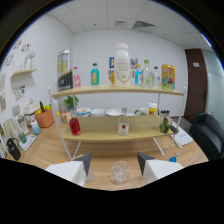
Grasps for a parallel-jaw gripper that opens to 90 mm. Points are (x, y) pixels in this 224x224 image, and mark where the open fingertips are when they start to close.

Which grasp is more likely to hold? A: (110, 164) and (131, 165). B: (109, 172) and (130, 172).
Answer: B

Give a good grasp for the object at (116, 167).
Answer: [[108, 172], [131, 173]]

